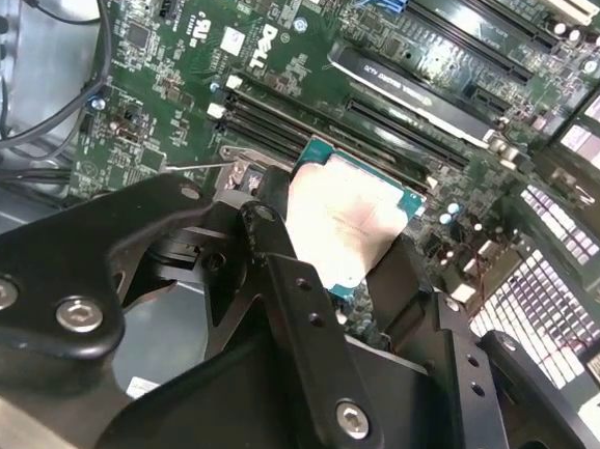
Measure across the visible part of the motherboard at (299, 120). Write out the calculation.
Actual size ≈ 31.6 cm
Endpoints: (84, 120), (565, 120)
Size in the image = 565 - 84 = 481 px
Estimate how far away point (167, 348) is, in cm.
28.7
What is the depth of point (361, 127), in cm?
27.1
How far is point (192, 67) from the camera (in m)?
0.256
